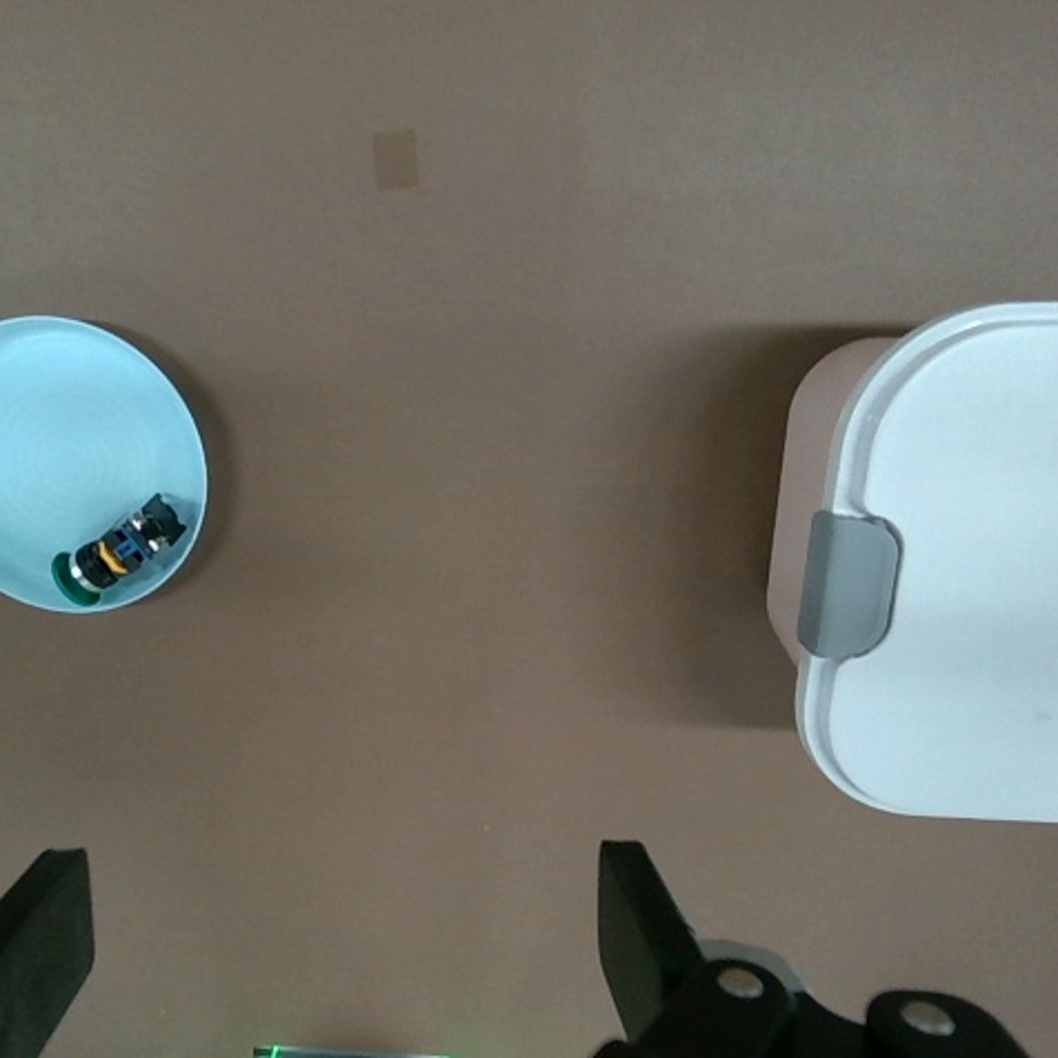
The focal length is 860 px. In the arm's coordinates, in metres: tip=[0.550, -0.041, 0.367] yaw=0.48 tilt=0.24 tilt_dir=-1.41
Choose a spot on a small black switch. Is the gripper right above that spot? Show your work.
Small black switch: pixel (121, 554)
Spot straight below the gripper: (433, 444)
Gap right in the image ≈ -0.186 m
Gap up in the image ≈ -0.058 m
Image right, in the arm's axes = (cos(yaw), sin(yaw)) = (cos(0.48), sin(0.48)) = (0.887, 0.462)
Image up, in the arm's axes = (-sin(yaw), cos(yaw)) = (-0.462, 0.887)
Move = gap right × image right + gap up × image up = -0.186 × (0.887, 0.462) + (-0.058) × (-0.462, 0.887) = (-0.138, -0.137) m
New position = tip + move = (0.550, -0.041) + (-0.138, -0.137) = (0.412, -0.178) m
Length of the move = √((-0.138)² + (-0.137)²) = 0.194 m
Lined up (within 0.02 m)? 0.194 ≥ 0.02, so no
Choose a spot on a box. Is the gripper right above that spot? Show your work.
Box: pixel (987, 550)
Spot straight below the gripper: (433, 444)
Gap right in the image ≈ 0.244 m
Gap up in the image ≈ -0.014 m
Image right, in the arm's axes = (cos(yaw), sin(yaw)) = (cos(0.48), sin(0.48)) = (0.887, 0.462)
Image up, in the arm's axes = (-sin(yaw), cos(yaw)) = (-0.462, 0.887)
Move = gap right × image right + gap up × image up = 0.244 × (0.887, 0.462) + (-0.014) × (-0.462, 0.887) = (0.223, 0.100) m
New position = tip + move = (0.550, -0.041) + (0.223, 0.100) = (0.773, 0.059) m
Length of the move = √(0.223² + 0.100²) = 0.244 m
Lined up (within 0.02 m)? 0.244 ≥ 0.02, so no
